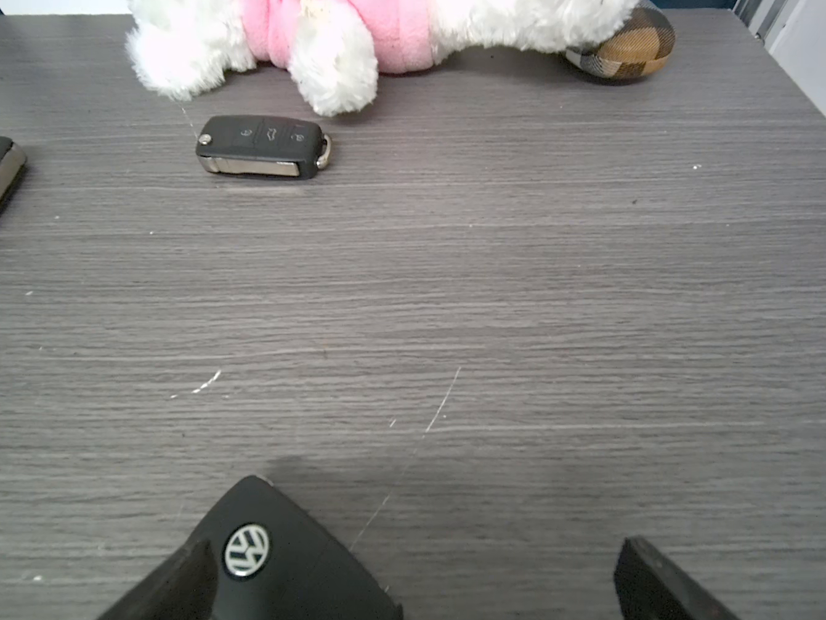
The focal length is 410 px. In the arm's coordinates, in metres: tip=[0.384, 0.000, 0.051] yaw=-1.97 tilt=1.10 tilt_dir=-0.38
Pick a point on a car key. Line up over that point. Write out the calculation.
Car key: pixel (297, 589)
Where the gripper would land: (435, 582)
Offset right in the image ≈ -0.037 m
Offset up in the image ≈ -0.004 m
Image right, in the arm's axes = (cos(yaw), sin(yaw)) = (cos(-1.97), sin(-1.97)) = (-0.389, -0.921)
Image up, in the arm's axes = (-sin(yaw), cos(yaw)) = (0.921, -0.389)
Move = offset right × image right + offset up × image up = -0.037 × (-0.389, -0.921) + (-0.004) × (0.921, -0.389) = (0.011, 0.036) m
Goal = tip + move = (0.384, 0.000) + (0.011, 0.036) = (0.395, 0.036) m
Length of the move = √(0.011² + 0.036²) = 0.038 m
Lined up to begin with (within 0.02 m)? 0.038 ≥ 0.02, so no
